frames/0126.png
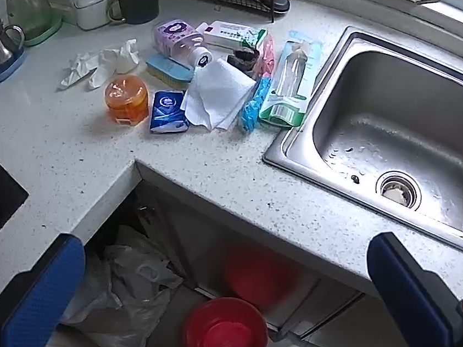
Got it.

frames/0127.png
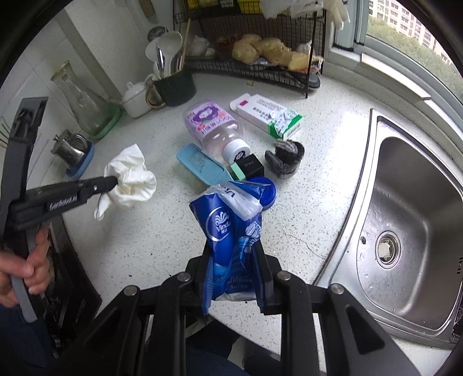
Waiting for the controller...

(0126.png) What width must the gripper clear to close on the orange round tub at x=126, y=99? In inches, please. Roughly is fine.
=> 3 inches.
